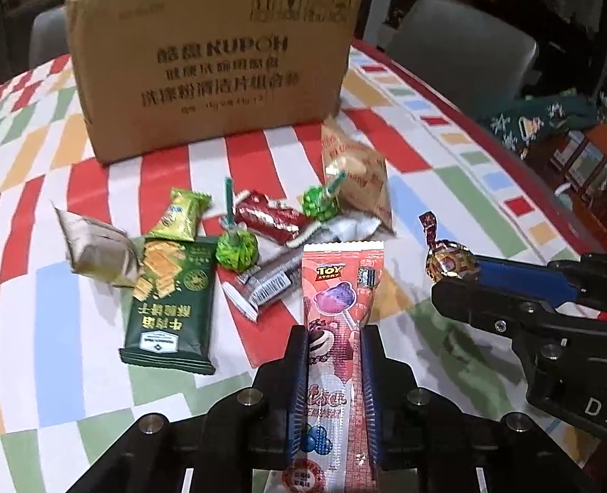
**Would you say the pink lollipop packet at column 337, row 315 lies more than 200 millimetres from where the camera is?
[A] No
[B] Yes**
[A]

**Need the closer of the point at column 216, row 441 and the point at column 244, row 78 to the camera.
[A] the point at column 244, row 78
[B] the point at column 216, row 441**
[B]

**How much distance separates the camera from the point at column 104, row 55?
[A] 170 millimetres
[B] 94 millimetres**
[A]

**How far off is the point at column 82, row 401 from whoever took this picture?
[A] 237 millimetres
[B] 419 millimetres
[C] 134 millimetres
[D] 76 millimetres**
[C]

